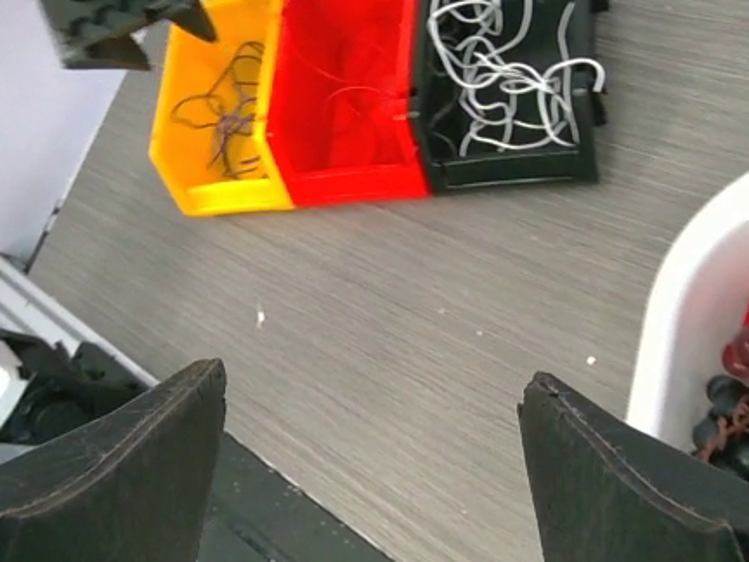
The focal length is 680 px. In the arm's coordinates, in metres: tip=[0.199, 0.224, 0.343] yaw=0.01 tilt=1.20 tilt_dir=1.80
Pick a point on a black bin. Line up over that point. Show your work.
Black bin: pixel (458, 172)
Going straight down, the gripper lands at: (621, 454)
Gap right in the image ~ -0.087 m
Gap up in the image ~ 0.193 m
Image right, in the arm's axes = (cos(yaw), sin(yaw)) = (cos(0.01), sin(0.01)) = (1.000, 0.010)
Image up, in the arm's axes = (-sin(yaw), cos(yaw)) = (-0.010, 1.000)
Move = gap right * image right + gap up * image up = -0.087 * (1.000, 0.010) + 0.193 * (-0.010, 1.000) = (-0.089, 0.192) m
New position = tip + move = (0.199, 0.224) + (-0.089, 0.192) = (0.110, 0.416) m
Length of the move = sqrt((-0.089)**2 + 0.192**2) = 0.212 m
Lined up before the move (within 0.02 m)? 0.212 >= 0.02, so no
